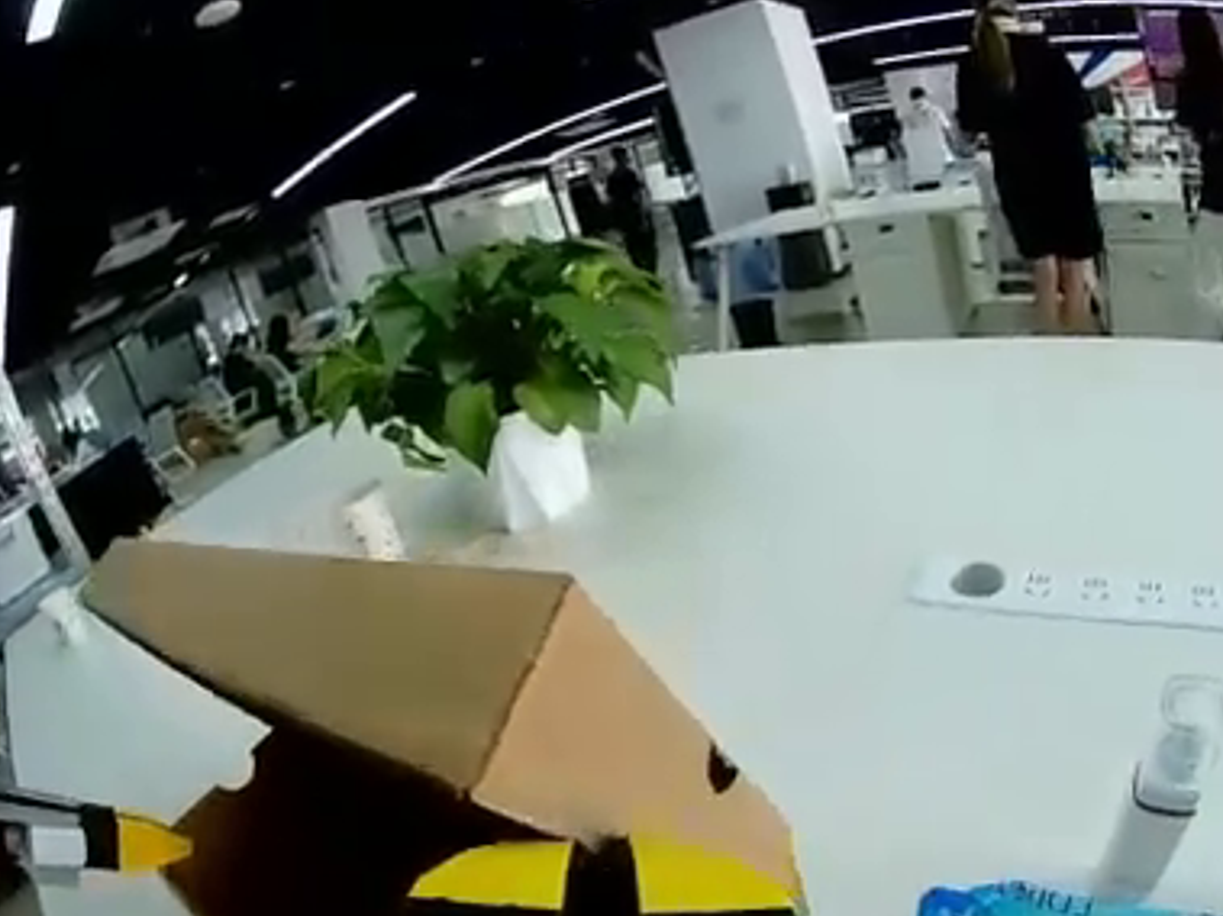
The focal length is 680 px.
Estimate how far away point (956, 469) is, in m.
0.567
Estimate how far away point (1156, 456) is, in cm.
46.5
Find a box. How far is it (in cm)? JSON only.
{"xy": [456, 707], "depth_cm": 9.8}
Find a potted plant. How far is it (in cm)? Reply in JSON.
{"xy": [492, 353], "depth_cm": 61.3}
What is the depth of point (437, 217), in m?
5.706
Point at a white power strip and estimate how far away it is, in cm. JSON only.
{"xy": [950, 585], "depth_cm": 43.3}
